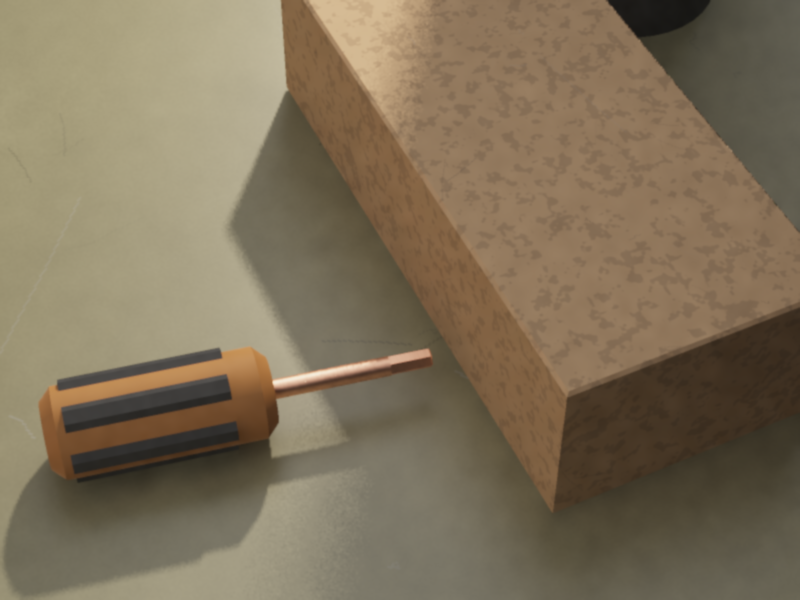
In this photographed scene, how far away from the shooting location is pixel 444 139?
40.9 centimetres

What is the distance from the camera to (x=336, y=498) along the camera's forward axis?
399mm

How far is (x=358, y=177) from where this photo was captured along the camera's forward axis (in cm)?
45.0

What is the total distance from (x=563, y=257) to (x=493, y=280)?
17 millimetres

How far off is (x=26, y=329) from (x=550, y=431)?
0.448ft

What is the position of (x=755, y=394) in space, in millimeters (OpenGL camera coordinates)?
(81, -21, -398)

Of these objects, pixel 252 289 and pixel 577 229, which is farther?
pixel 252 289

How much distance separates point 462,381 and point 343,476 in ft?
0.129

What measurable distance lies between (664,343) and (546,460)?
0.129 feet

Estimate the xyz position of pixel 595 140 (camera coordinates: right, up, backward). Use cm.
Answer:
(4.6, 3.7, -40.9)

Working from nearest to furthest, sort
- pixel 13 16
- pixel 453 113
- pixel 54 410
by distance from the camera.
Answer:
pixel 54 410 → pixel 453 113 → pixel 13 16

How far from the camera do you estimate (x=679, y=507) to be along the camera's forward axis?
0.398m

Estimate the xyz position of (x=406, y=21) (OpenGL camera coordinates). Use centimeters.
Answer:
(0.2, 6.9, -43.6)

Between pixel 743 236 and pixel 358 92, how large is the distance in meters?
0.100

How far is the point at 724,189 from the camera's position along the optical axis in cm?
39.9

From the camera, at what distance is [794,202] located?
1.504 feet

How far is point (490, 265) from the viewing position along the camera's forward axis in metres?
0.384

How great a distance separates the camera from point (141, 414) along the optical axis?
0.388 metres

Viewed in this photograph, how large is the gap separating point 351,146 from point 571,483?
110 mm

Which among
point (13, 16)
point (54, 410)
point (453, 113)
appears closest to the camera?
point (54, 410)

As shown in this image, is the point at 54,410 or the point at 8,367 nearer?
the point at 54,410

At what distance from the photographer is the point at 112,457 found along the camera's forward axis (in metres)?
0.389
